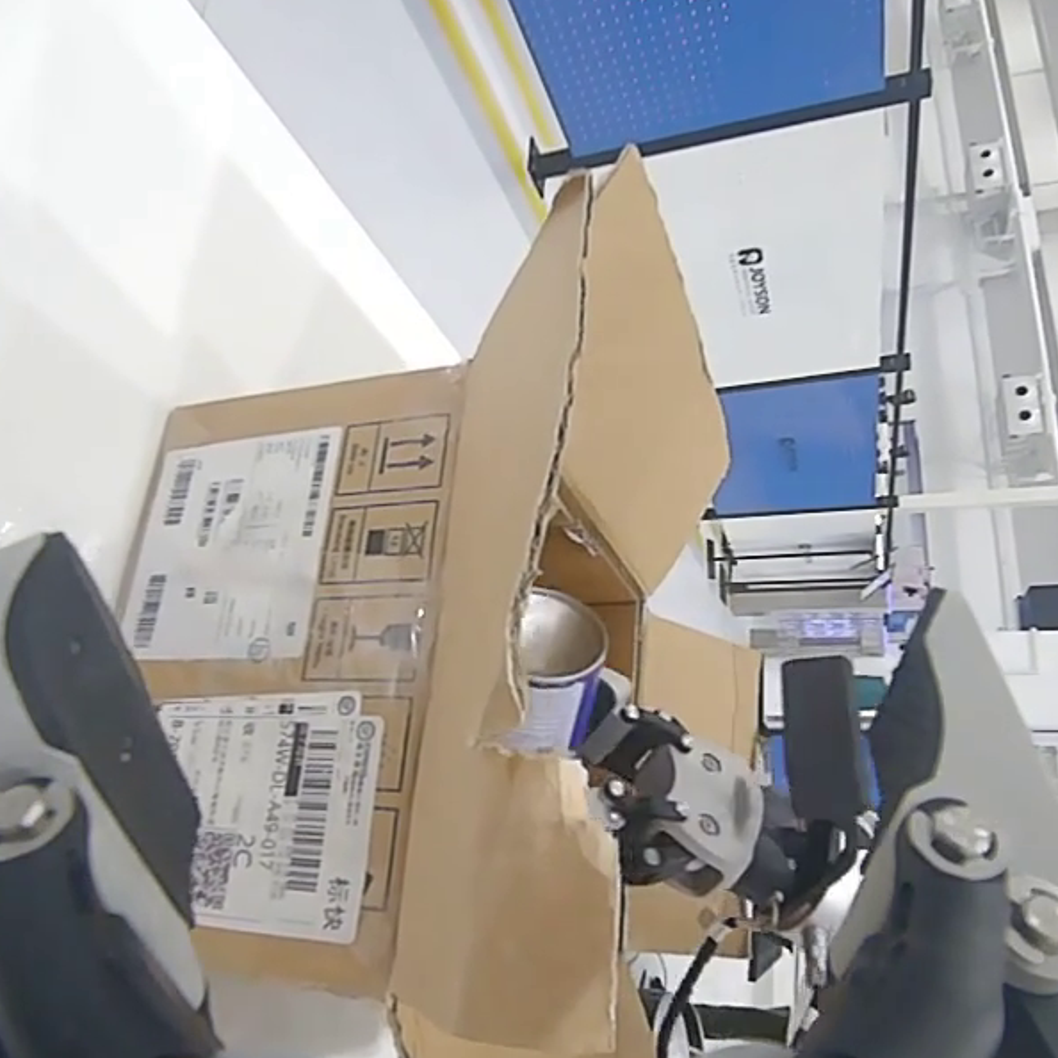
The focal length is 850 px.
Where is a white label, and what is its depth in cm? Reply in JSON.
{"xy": [280, 773], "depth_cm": 30.8}
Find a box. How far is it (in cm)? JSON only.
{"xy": [358, 544], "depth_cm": 32.6}
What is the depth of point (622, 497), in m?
0.51
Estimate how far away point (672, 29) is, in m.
2.21
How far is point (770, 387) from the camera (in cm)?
375.8
